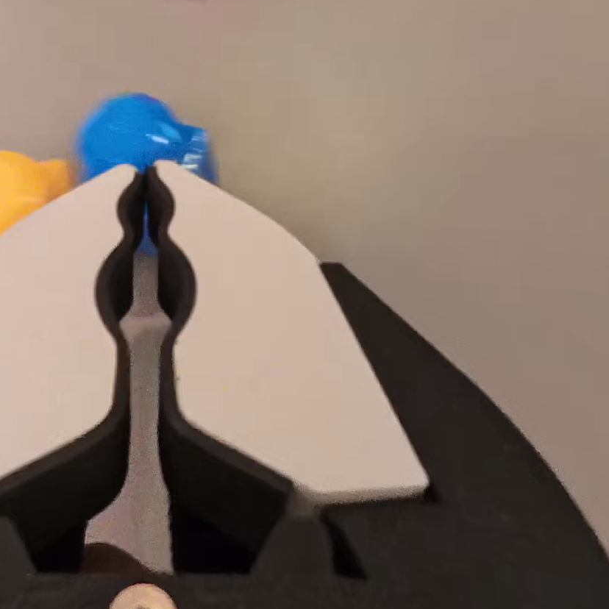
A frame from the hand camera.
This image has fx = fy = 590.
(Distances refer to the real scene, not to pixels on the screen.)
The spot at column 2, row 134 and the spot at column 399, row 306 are 15 centimetres apart.
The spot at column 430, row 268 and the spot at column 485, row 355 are 3 centimetres apart.
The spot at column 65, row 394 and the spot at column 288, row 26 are 19 centimetres apart.
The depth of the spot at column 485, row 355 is 20 centimetres.
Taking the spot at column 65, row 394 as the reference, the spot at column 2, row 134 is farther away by 13 centimetres.
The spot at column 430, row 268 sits 20 centimetres from the camera.
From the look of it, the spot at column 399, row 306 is 20 centimetres from the camera.
